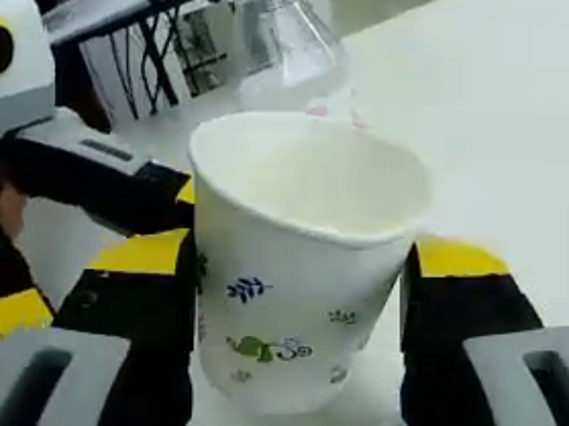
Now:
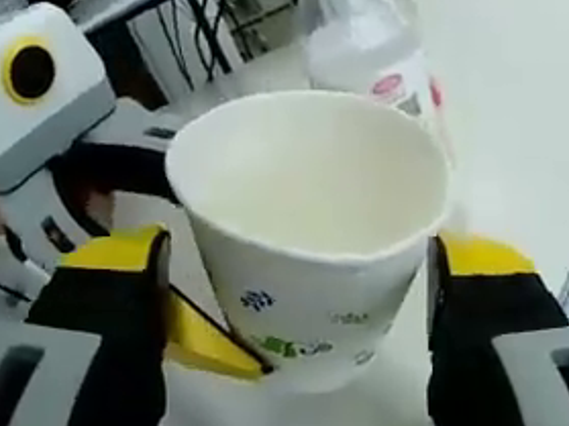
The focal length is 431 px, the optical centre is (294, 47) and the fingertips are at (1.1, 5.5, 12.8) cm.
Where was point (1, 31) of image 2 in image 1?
out of view
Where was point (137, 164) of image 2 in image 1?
[69, 169]
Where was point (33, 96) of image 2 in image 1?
out of view
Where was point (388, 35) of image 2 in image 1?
[316, 72]
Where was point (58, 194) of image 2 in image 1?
out of view
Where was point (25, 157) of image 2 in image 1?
out of view
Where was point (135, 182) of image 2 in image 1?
[58, 188]
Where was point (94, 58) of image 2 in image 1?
[49, 60]
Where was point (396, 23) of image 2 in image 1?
[326, 61]
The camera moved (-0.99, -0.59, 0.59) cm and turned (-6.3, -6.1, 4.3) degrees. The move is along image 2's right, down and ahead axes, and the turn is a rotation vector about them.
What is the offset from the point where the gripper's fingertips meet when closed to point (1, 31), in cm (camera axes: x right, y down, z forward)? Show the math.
Same point in image 1: out of view, so can't triangulate
Estimated depth ≈ 14.5 cm
Right of the camera ≈ -11.9 cm
Down from the camera ≈ -0.7 cm
Offset = (right, down, depth) - fingertips = (-11.9, -0.7, 14.5) - (1.1, 5.5, 12.8) = (-13.0, -6.2, 1.7) cm
Between the fingers? no
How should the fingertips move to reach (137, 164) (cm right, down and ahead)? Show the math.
Same point in image 1: (69, 169)
Lens distortion: too large to triangulate
Estimated depth ≈ 18.0 cm
Right of the camera ≈ -7.1 cm
Down from the camera ≈ 5.3 cm
Offset = (right, down, depth) - fingertips = (-7.1, 5.3, 18.0) - (1.1, 5.5, 12.8) = (-8.2, -0.2, 5.2) cm
Between the fingers? no
